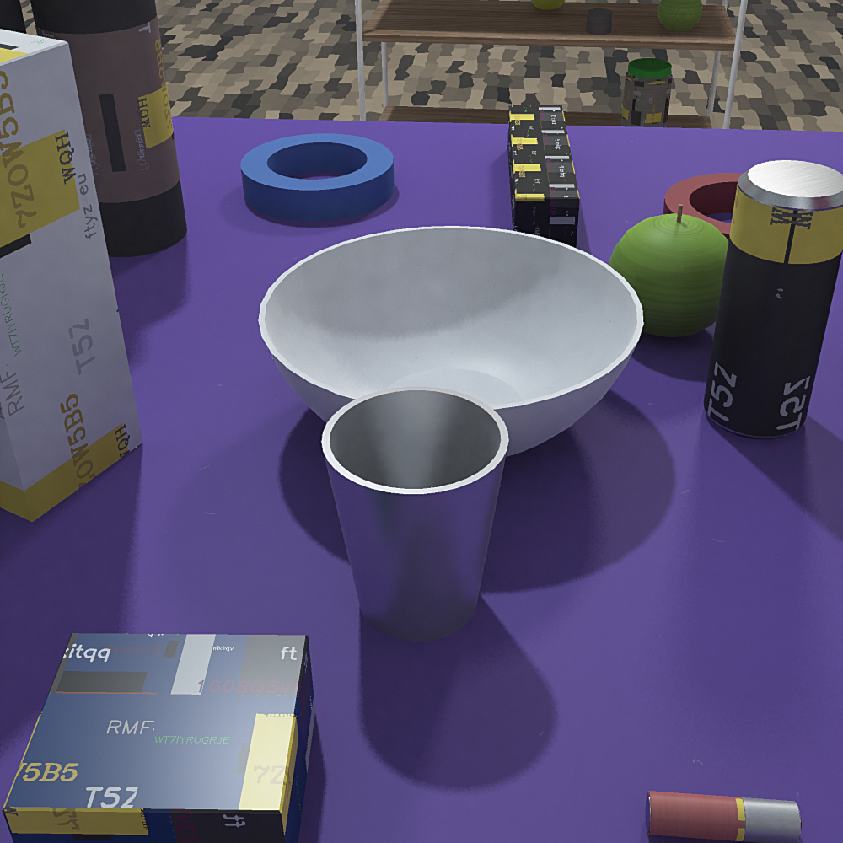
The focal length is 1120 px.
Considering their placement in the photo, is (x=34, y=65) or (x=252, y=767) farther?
(x=34, y=65)

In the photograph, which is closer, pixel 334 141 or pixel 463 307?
pixel 463 307

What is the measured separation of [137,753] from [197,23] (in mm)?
4383

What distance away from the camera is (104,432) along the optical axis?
0.556m

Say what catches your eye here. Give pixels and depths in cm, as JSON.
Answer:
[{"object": "box", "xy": [169, 742], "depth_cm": 36.9}]

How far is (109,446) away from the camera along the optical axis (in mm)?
562

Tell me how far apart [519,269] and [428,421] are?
0.651 ft

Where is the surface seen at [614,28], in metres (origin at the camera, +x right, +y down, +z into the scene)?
(0.332, -0.677, 1.926)

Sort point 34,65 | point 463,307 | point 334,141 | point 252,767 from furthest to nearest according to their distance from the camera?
point 334,141 → point 463,307 → point 34,65 → point 252,767

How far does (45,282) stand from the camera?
0.495m

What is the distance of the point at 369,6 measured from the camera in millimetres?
4527

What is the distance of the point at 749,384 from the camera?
0.560 metres

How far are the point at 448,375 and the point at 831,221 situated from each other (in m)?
0.219

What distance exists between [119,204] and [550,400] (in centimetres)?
38.4

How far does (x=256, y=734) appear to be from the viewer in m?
0.371

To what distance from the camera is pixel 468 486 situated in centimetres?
41.2

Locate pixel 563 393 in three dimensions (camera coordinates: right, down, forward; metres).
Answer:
(0.063, -0.013, 0.498)

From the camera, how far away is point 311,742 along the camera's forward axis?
0.421m
